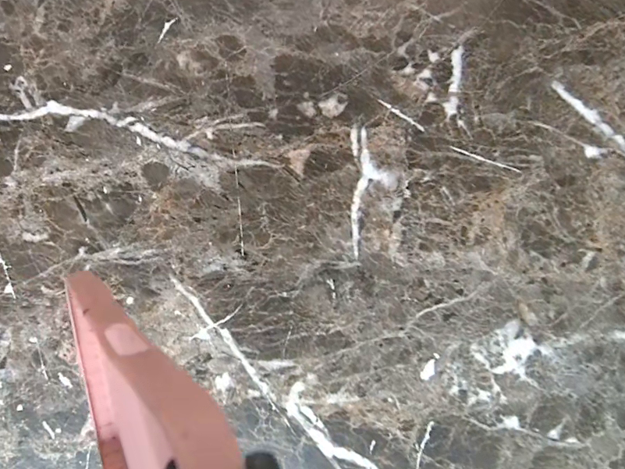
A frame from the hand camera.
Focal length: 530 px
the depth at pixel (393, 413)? 0.306 m
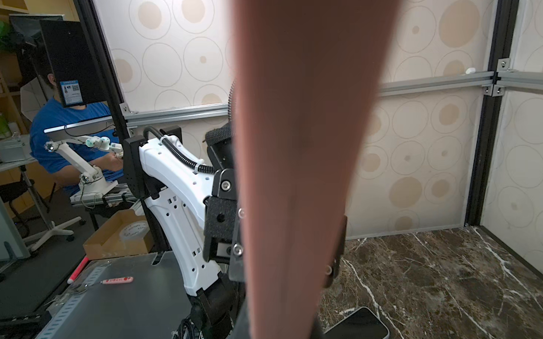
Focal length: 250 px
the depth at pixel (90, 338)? 0.609 m
